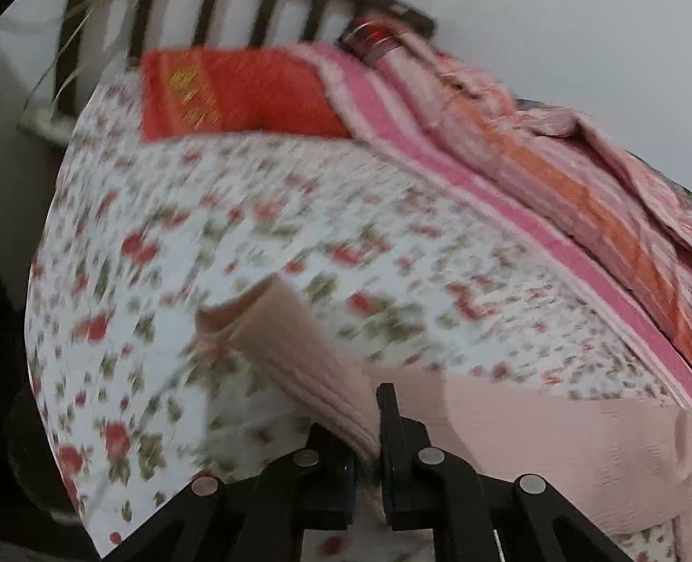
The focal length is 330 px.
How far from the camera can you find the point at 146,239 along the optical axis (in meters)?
0.18

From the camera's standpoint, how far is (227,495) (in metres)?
0.06

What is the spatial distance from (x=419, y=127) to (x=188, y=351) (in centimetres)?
51.7

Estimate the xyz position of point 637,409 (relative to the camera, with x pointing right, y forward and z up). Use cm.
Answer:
(24.5, 17.8, -10.2)

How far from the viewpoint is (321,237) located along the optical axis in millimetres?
234

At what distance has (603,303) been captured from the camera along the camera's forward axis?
1.008ft

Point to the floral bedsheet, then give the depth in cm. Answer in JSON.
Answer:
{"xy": [264, 238], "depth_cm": 21.5}

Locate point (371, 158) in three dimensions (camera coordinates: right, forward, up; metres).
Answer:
(0.032, 0.421, 0.166)

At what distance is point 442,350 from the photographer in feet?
0.60

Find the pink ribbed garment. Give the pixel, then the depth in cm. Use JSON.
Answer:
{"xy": [557, 446], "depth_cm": 13.3}

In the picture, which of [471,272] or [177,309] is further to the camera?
[471,272]

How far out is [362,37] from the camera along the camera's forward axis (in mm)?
513

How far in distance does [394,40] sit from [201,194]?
49.2 centimetres

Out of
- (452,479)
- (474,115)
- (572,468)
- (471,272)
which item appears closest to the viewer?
(452,479)

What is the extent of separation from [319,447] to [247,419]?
0.05 meters

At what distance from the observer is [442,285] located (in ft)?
0.76

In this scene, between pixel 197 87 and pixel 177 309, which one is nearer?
pixel 177 309

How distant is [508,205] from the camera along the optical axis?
41.0 cm

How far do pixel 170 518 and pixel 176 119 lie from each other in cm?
41.7
